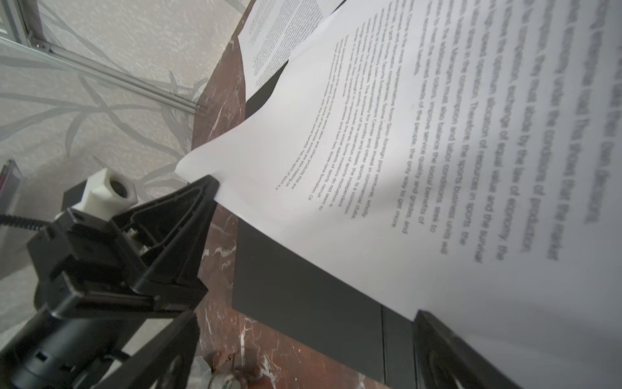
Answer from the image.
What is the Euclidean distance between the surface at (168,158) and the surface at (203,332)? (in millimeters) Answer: 546 mm.
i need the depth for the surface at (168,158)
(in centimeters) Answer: 71.8 cm.
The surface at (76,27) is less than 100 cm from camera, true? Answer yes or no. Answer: Yes.
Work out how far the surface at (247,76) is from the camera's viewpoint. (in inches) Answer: 16.0 in.
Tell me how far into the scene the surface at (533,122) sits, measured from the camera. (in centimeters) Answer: 9.9 cm.
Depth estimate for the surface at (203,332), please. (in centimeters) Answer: 38.4 cm.
